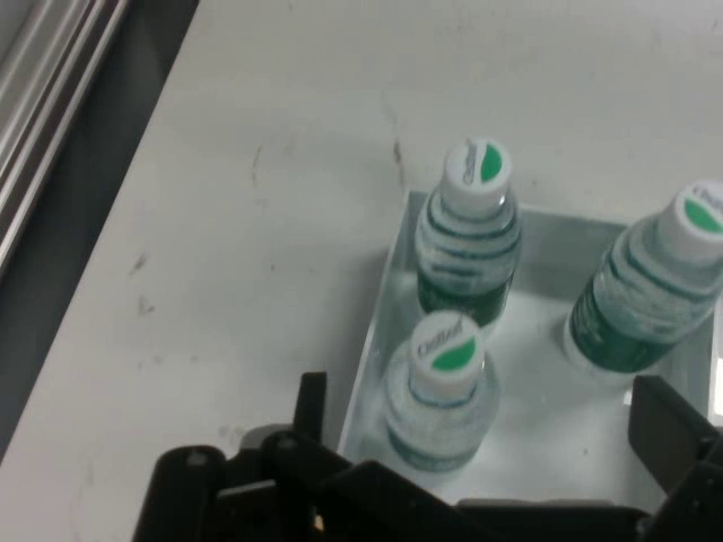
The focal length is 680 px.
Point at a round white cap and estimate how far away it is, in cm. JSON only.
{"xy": [478, 166], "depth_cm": 32.5}
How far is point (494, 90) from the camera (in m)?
0.58
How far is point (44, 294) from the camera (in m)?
0.62
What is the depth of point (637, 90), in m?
0.56
